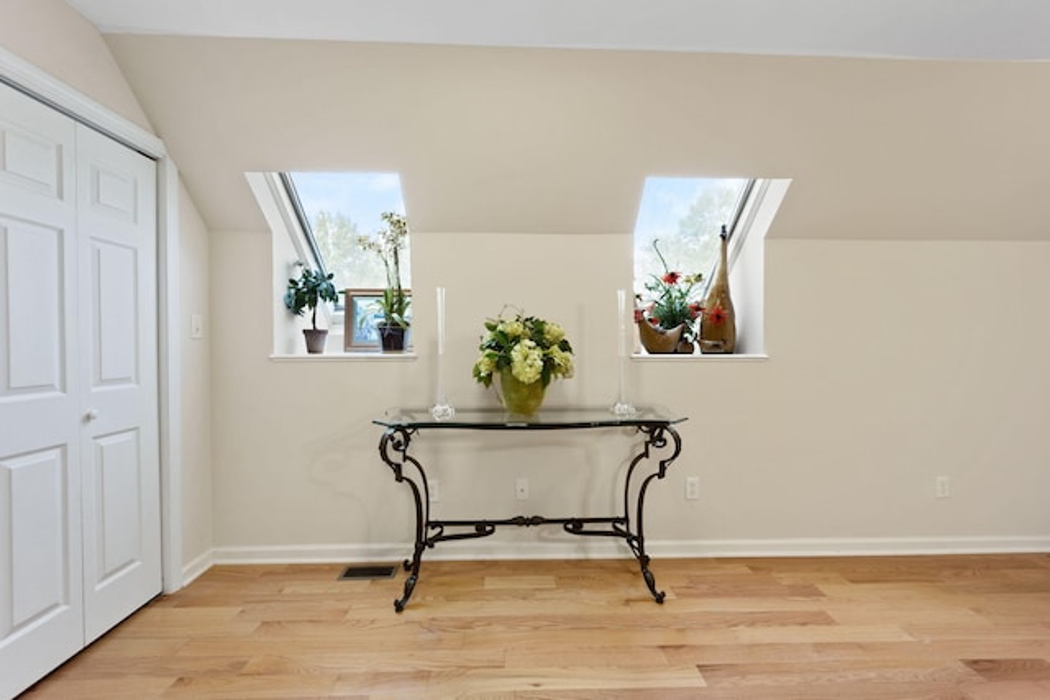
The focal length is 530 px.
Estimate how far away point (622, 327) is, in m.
2.615
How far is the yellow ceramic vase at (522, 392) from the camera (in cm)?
235.2
